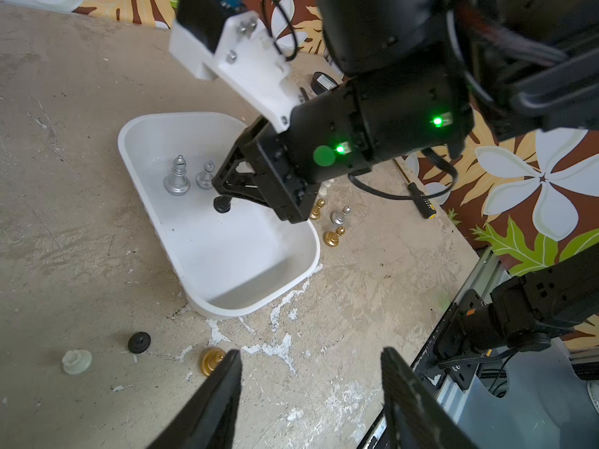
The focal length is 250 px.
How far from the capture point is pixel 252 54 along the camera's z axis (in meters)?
0.166

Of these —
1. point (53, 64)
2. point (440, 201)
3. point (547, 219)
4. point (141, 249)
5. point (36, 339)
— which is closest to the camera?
point (36, 339)

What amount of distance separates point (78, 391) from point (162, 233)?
0.134 m

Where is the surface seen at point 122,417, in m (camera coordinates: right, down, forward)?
(-0.148, 0.152, 0.224)

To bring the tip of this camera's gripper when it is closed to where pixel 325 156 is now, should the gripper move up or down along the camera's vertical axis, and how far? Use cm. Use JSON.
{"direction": "up", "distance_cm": 9.2}

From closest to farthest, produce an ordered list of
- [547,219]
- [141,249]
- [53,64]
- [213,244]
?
[141,249] < [213,244] < [53,64] < [547,219]

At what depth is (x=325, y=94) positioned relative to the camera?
16.5 cm

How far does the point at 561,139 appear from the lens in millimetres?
488

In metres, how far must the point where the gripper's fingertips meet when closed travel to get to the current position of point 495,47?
0.145

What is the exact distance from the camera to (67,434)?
0.681 feet

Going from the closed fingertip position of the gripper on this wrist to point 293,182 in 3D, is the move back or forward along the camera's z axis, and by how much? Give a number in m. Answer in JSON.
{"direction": "forward", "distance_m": 0.085}

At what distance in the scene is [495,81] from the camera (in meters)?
0.109

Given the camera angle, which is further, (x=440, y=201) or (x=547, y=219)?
(x=440, y=201)

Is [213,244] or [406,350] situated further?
[406,350]

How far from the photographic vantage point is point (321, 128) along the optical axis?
0.531 feet

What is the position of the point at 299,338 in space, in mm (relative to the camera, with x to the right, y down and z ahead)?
(1, 134, 318)

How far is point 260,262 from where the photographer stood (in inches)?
13.45

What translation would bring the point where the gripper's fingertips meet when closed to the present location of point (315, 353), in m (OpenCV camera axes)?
(0.015, 0.102, 0.222)

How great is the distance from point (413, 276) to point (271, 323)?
0.969ft

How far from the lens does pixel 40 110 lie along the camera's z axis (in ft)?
1.052

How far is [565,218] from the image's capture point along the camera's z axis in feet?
1.694

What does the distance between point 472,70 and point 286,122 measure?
108mm

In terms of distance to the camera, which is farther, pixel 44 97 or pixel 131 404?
pixel 44 97

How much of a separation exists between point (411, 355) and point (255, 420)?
0.806 feet

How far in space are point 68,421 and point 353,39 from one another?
0.320m

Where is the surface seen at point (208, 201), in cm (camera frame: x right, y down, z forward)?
(-12.3, -3.0, 35.3)

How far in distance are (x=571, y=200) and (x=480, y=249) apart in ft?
0.684
